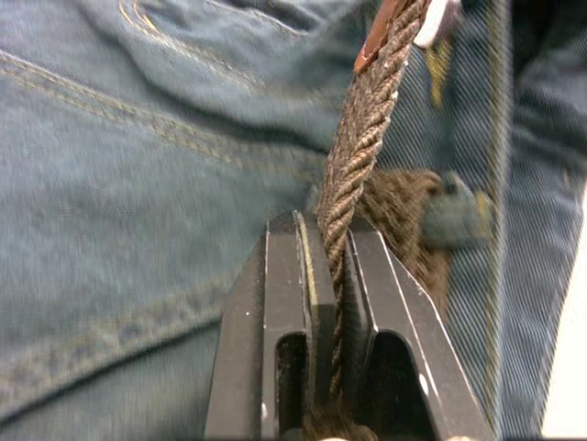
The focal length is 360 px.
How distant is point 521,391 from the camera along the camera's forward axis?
0.10m

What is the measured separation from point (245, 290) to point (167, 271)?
6.2 cm

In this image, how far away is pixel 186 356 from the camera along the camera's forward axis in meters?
0.10

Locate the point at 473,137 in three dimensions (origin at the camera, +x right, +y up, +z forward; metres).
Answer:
(0.054, 0.024, 0.105)

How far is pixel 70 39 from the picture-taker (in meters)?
0.17

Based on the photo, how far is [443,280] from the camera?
98mm

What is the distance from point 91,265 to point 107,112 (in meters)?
0.07

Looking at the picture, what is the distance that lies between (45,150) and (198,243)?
0.246 ft

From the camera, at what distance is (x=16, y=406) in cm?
9.7

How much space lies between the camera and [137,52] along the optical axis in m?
0.16

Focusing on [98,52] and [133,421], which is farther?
[98,52]

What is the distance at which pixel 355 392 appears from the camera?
0.06 metres

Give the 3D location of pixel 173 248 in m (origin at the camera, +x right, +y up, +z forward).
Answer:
(-0.039, -0.010, 0.121)

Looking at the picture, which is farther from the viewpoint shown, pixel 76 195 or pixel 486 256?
pixel 76 195

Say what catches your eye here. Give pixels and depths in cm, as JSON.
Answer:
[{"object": "braided belt", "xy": [363, 137], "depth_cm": 7.4}]

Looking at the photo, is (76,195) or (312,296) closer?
(312,296)

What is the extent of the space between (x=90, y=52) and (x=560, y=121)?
20.0 cm

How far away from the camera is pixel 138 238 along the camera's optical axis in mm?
124
